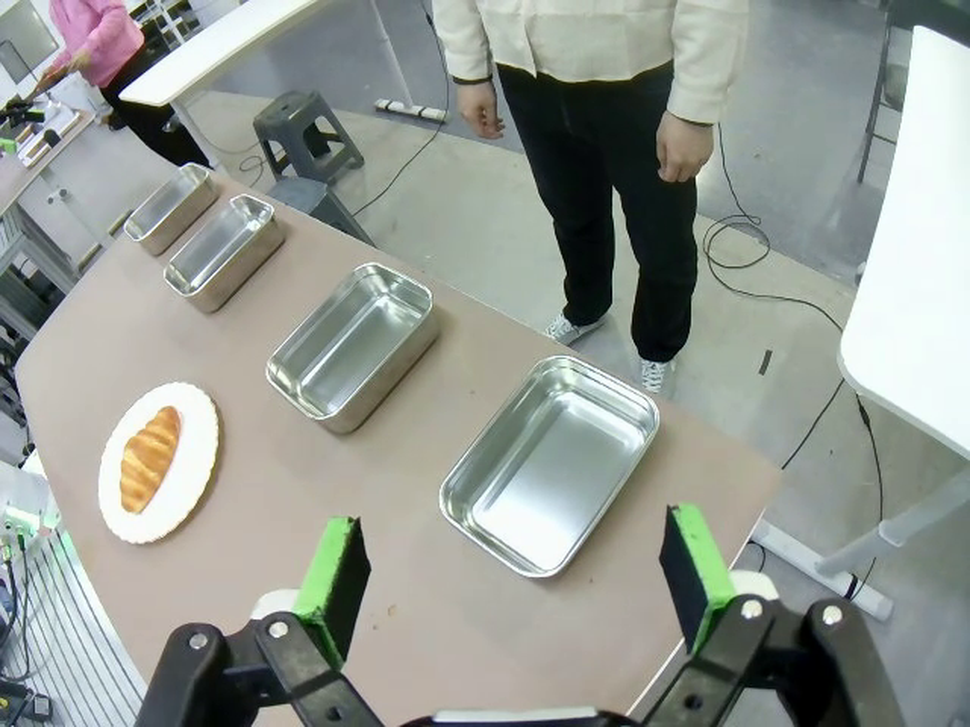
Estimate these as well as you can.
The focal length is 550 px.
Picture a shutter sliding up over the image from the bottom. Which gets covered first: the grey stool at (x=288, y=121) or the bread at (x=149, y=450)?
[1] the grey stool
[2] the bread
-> 2
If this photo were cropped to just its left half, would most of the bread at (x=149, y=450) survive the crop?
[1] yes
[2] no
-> 1
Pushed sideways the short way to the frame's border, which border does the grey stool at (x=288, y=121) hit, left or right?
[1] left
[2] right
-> 1
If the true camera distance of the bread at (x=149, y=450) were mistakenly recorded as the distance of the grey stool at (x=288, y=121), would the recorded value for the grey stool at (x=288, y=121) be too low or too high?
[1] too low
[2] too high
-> 1
